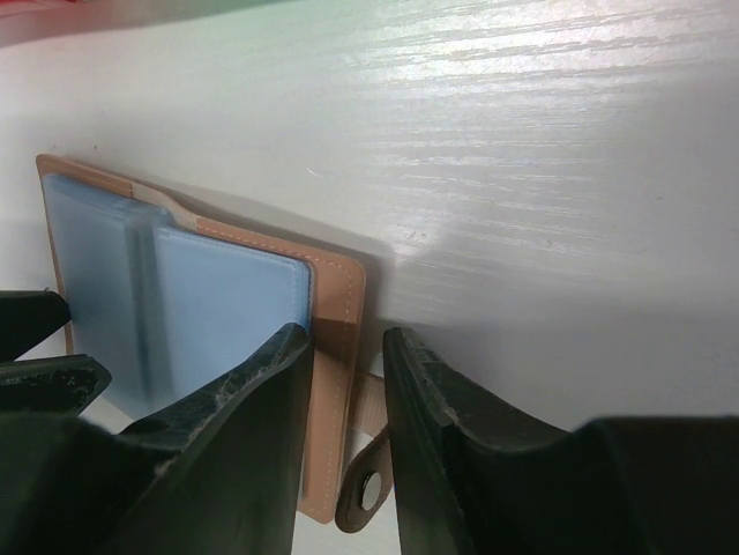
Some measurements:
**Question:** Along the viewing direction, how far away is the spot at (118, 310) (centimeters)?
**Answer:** 20 centimeters from the camera.

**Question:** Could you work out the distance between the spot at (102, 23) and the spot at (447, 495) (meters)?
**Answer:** That's roughly 0.20 meters.

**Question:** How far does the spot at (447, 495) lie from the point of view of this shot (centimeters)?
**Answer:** About 6 centimeters from the camera.

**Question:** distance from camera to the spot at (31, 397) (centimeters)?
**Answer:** Its depth is about 16 centimeters.

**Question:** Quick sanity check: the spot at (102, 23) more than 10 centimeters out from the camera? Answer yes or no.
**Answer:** Yes

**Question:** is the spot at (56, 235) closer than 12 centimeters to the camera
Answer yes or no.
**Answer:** No

